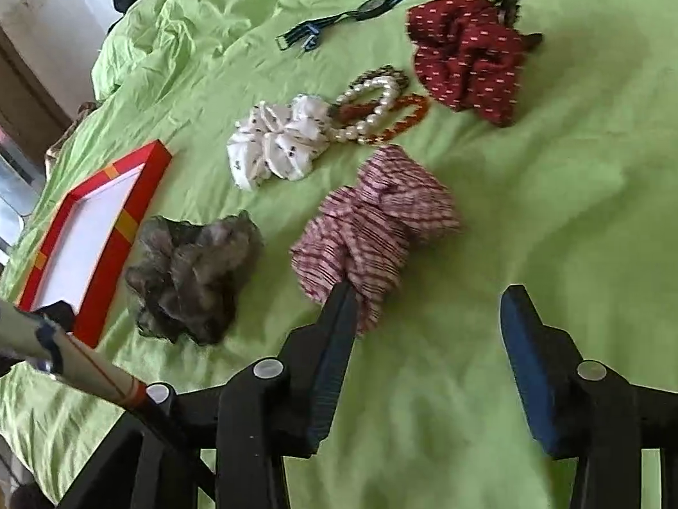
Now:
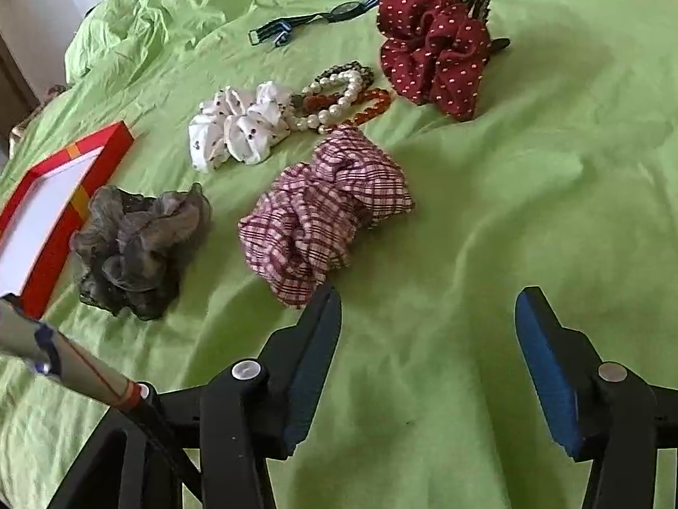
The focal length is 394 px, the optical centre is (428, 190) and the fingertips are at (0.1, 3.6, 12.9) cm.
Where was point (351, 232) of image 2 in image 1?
[402, 257]
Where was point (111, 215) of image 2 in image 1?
[160, 247]
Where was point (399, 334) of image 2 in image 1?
[455, 355]
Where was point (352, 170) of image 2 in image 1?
[397, 194]
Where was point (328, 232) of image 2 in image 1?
[380, 263]
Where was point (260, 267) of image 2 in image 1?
[315, 295]
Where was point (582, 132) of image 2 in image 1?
[622, 137]
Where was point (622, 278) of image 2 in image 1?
[668, 295]
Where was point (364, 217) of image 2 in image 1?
[413, 239]
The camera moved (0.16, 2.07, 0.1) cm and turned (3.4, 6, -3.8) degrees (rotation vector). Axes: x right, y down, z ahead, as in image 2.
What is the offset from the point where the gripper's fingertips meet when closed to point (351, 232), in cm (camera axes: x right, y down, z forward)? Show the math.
In image 1: (402, 257)
Lens distortion: small
Corrected for the turn = (402, 257) rotated by (-3.4, -6, 3.8) degrees = (354, 279)
Disparity in y = 279 - 232 = 47 px
Pixels from centre = 279 - 190 = 89 px
Depth = (focal length * move down - pixels from centre * move ahead) / disparity = (394 * 2.07 - 89 * 0.1) / 47 = (815.58 - 8.9) / 47 = 806.68 / 47 = 17.2 cm
Right of the camera = (x - centre x) * depth / focal length = (351 - 428) * 17.2 / 394 = -3.4 cm
Down from the camera = (y - centre y) * depth / focal length = (232 - 190) * 17.2 / 394 = 1.8 cm
From the fingertips = (right, down, depth) - fingertips = (-3.4, 1.8, 17.2) - (0.1, 3.6, 12.9) = (-3.5, -1.8, 4.3) cm
Between the fingers? no
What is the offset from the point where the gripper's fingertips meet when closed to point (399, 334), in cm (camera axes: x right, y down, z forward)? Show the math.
In image 1: (455, 355)
Lens distortion: too large to triangulate
Depth ≈ 14.3 cm
Right of the camera ≈ -1.1 cm
Down from the camera ≈ 5.5 cm
From the fingertips = (right, down, depth) - fingertips = (-1.1, 5.5, 14.3) - (0.1, 3.6, 12.9) = (-1.2, 1.9, 1.4) cm
Between the fingers? no
